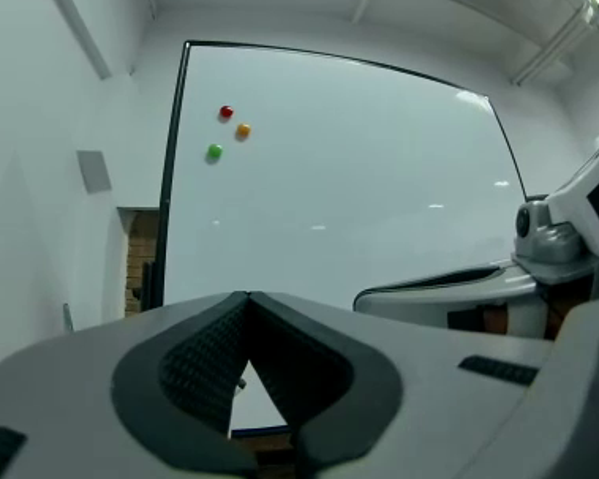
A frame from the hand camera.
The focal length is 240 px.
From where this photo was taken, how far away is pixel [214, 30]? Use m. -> 1.124 m
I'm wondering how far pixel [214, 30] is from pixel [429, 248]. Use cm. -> 172.6 cm
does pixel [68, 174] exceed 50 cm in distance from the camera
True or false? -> true
